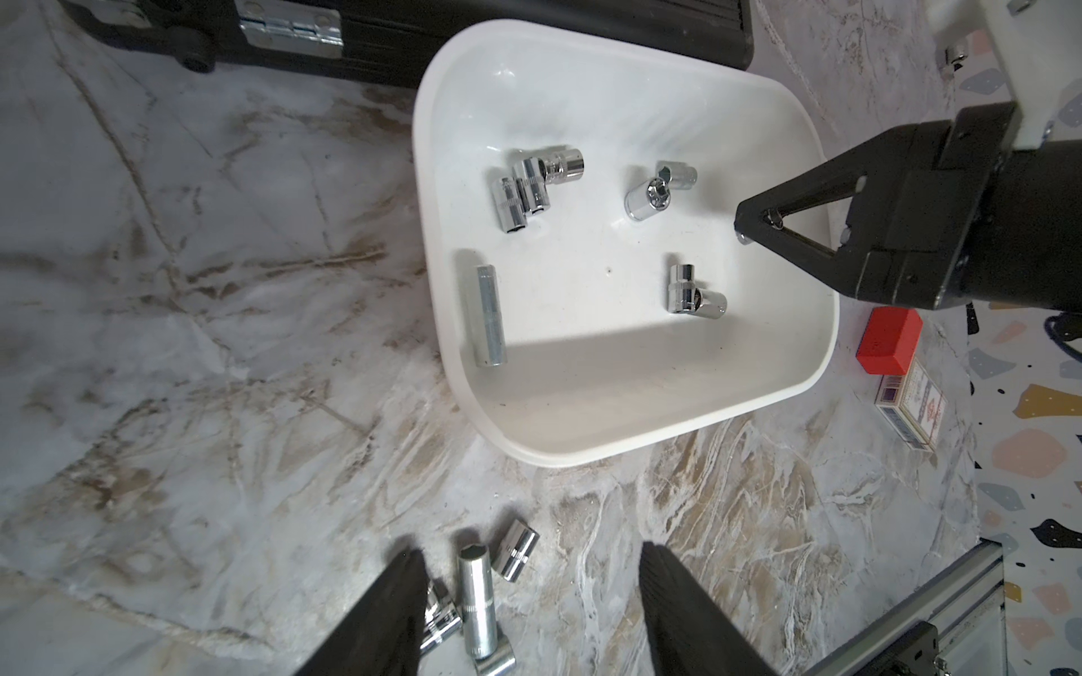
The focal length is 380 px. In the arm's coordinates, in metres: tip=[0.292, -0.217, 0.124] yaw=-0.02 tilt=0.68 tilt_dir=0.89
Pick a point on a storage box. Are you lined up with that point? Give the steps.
Storage box: pixel (910, 402)
Going straight down, the gripper lands at: (438, 467)
Gap right in the picture ≈ 0.440 m
Gap up in the picture ≈ 0.016 m
Picture right, in the arm's axes = (cos(yaw), sin(yaw)) = (cos(-0.02), sin(-0.02)) = (1.000, -0.020)
Picture up, in the arm's axes = (-sin(yaw), cos(yaw)) = (0.020, 1.000)
Move = gap right * picture right + gap up * picture up = 0.440 * (1.000, -0.020) + 0.016 * (0.020, 1.000) = (0.440, 0.007) m
Goal = tip + move = (0.292, -0.217) + (0.440, 0.007) = (0.732, -0.210) m
Distance to move = sqrt(0.440^2 + 0.007^2) = 0.440 m
Lined up (within 0.02 m)? 0.440 >= 0.02, so no
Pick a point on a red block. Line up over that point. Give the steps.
Red block: pixel (892, 334)
Going straight down, the gripper lands at: (438, 467)
Gap right in the picture ≈ 0.399 m
Gap up in the picture ≈ 0.075 m
Picture right, in the arm's axes = (cos(yaw), sin(yaw)) = (cos(-0.02), sin(-0.02)) = (1.000, -0.020)
Picture up, in the arm's axes = (-sin(yaw), cos(yaw)) = (0.020, 1.000)
Move = gap right * picture right + gap up * picture up = 0.399 * (1.000, -0.020) + 0.075 * (0.020, 1.000) = (0.401, 0.067) m
Goal = tip + move = (0.292, -0.217) + (0.401, 0.067) = (0.693, -0.150) m
Distance to move = sqrt(0.401^2 + 0.067^2) = 0.407 m
Lined up before the move (within 0.02 m)? 0.407 >= 0.02, so no
